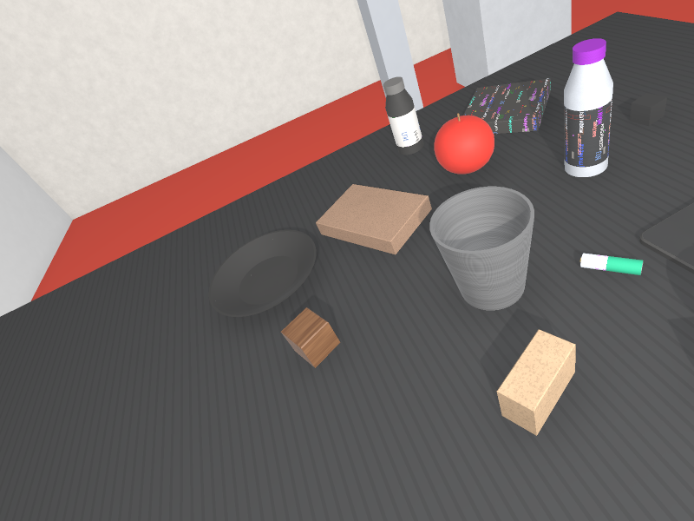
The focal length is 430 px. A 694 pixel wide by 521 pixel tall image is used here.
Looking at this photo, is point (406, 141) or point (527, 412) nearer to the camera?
point (527, 412)

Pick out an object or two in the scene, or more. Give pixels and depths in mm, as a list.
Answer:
- box (511,105): 652 mm
- block (310,337): 433 mm
- bottle (587,110): 461 mm

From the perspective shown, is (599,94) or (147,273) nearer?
(599,94)

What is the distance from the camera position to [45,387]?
0.587 metres

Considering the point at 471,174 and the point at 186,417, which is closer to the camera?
the point at 186,417

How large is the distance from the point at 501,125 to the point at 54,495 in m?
0.727

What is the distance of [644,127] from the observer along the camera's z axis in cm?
54.4

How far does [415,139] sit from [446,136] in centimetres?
11.9

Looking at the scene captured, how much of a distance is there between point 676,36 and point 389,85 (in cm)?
46.5

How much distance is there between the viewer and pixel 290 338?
0.442 meters

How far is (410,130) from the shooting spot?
26.19 inches

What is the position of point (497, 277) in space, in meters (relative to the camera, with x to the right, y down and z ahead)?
(0.136, 0.015, 0.384)

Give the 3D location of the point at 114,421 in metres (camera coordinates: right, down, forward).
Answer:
(-0.271, 0.188, 0.497)

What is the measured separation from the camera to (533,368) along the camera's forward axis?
12.92 inches

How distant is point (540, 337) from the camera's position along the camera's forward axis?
34.4 centimetres

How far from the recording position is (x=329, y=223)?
0.590 m

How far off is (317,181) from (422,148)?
18.3cm

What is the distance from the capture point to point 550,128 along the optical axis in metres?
0.612
